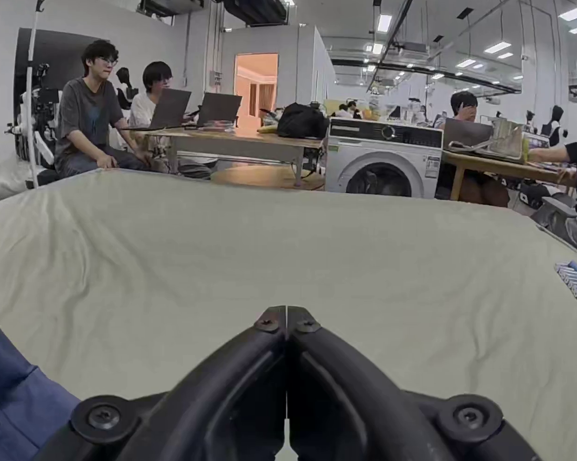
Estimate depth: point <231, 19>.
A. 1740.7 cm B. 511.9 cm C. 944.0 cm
B
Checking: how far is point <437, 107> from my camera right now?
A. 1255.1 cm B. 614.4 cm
B
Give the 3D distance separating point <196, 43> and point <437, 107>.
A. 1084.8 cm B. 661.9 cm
B
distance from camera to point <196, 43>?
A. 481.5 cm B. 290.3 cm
A
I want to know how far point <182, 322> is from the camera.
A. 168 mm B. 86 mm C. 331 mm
C
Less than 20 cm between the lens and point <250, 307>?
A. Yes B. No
B
